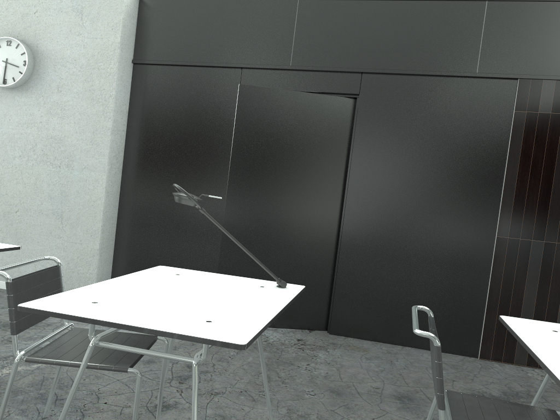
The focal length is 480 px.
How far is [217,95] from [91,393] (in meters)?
2.40

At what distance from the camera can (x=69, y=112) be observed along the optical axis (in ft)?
12.9

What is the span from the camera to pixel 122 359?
1731mm

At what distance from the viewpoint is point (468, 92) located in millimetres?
3448

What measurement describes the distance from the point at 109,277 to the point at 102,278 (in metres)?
0.10

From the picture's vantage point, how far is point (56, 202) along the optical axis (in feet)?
13.0

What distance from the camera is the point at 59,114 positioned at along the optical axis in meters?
3.94

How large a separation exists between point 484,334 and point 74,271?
318 cm

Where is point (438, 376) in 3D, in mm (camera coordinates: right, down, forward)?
(454, 476, 1385)

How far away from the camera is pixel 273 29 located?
148 inches

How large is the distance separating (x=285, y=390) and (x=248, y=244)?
4.23 feet

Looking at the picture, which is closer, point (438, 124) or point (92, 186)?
point (438, 124)

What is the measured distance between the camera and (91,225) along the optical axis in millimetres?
3889

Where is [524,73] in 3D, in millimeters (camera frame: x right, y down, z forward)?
(1690, -946, 3349)

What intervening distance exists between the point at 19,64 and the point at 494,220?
3.88 m

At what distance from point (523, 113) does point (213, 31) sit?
2406mm

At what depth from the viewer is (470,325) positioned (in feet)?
11.4

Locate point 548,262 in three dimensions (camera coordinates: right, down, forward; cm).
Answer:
(184, 36, 332)

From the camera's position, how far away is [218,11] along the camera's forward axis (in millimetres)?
3879

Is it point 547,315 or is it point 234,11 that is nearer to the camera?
point 547,315
